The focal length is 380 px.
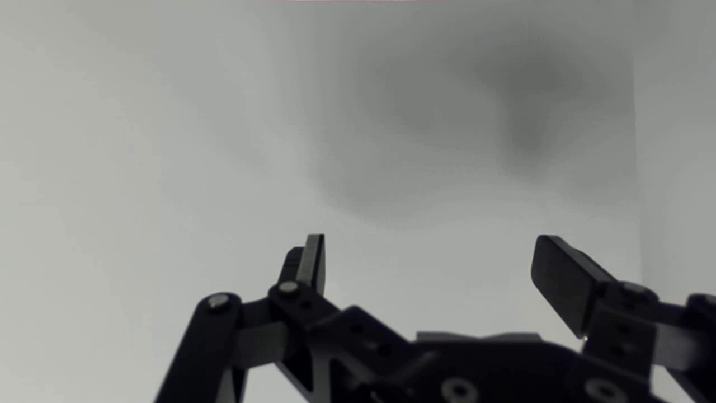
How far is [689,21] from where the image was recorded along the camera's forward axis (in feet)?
1.00

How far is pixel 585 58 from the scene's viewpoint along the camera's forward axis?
0.971 feet

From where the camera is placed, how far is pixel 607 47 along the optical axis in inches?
11.77
